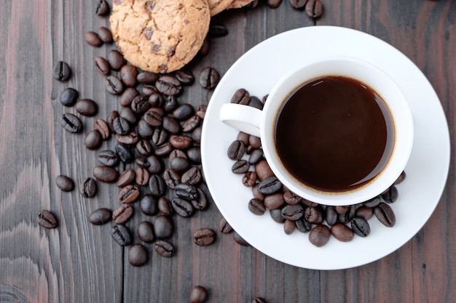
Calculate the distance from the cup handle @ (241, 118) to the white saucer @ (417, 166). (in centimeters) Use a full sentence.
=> The white saucer @ (417, 166) lies at a distance from the cup handle @ (241, 118) of about 11.5 cm.
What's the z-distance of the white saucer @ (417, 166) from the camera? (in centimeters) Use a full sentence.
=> The camera is separated from the white saucer @ (417, 166) by 41.7 cm.
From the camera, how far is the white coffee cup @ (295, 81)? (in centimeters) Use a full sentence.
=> The camera sees the white coffee cup @ (295, 81) at a depth of 39.0 cm.
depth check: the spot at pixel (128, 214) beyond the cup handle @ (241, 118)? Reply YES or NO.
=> YES
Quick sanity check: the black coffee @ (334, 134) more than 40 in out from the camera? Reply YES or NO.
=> NO
